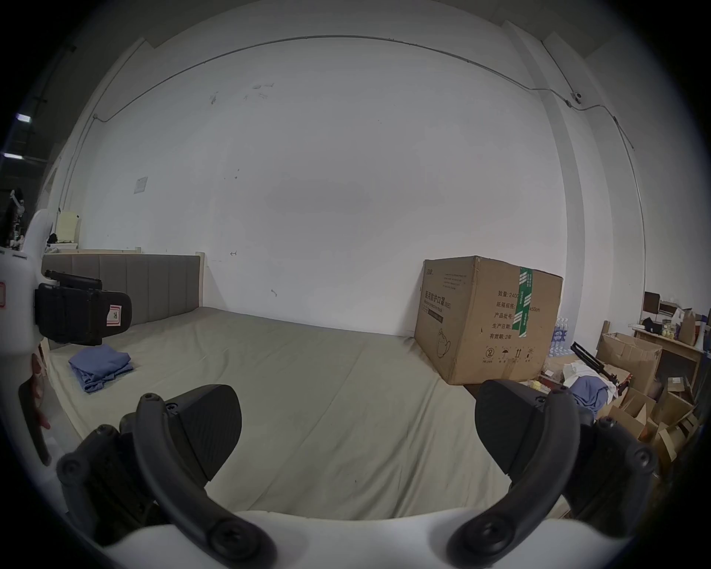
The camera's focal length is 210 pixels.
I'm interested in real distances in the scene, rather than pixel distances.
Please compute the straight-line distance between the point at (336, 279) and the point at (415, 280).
492 mm.

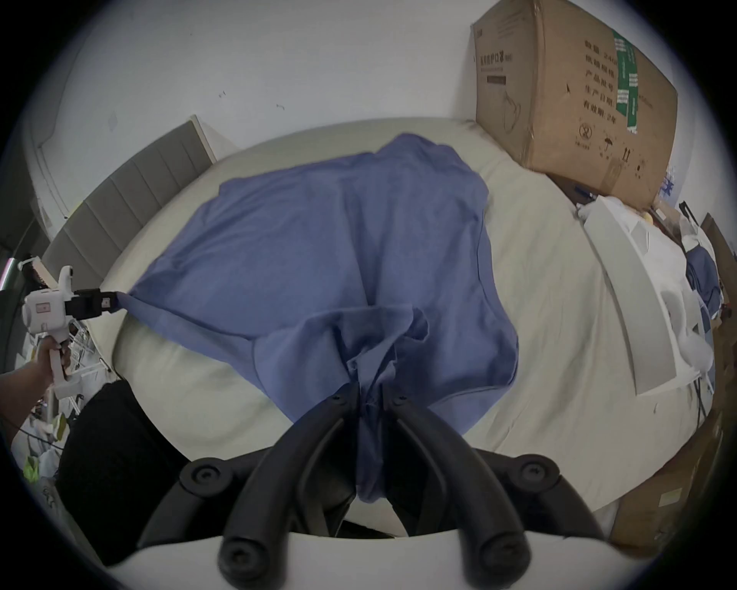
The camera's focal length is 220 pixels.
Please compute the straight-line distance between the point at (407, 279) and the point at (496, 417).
139 mm.

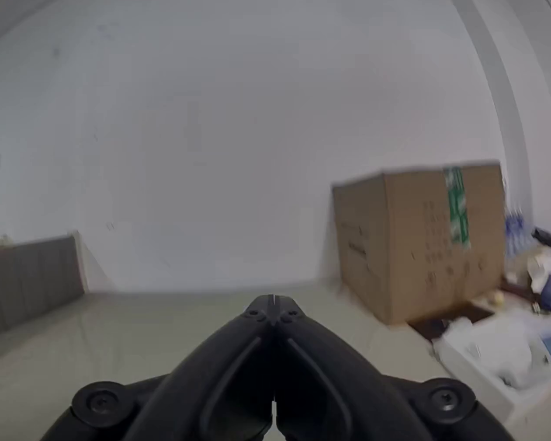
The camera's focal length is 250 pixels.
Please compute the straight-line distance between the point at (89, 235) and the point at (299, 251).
1241 mm.

